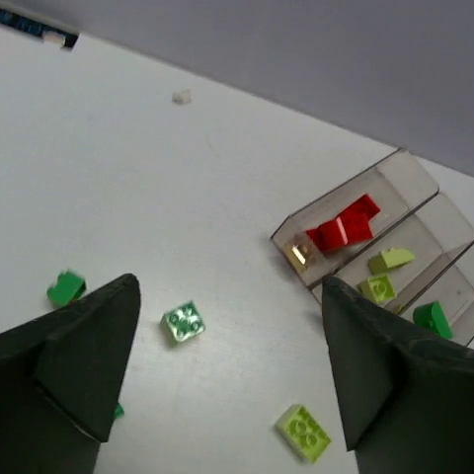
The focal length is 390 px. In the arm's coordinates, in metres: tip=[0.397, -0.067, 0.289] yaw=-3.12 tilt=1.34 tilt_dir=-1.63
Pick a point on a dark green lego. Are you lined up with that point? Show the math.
Dark green lego: at (69, 286)
Where the gripper would land if lowered vertically: (149, 370)
Offset right in the picture ≈ -0.086 m
Offset up in the picture ≈ 0.069 m
Picture right, in the arm's axes = (cos(yaw), sin(yaw)) = (cos(-3.12), sin(-3.12)) = (-1.000, -0.022)
Picture up, in the arm's axes = (-sin(yaw), cos(yaw)) = (0.022, -1.000)
Move = offset right × picture right + offset up × picture up = -0.086 × (-1.000, -0.022) + 0.069 × (0.022, -1.000) = (0.088, -0.067) m
New position = tip + move = (0.397, -0.067) + (0.088, -0.067) = (0.485, -0.134) m
Distance to move = √(0.088² + (-0.067)²) = 0.111 m
Lined up (within 0.02 m)? 0.111 ≥ 0.02, so no
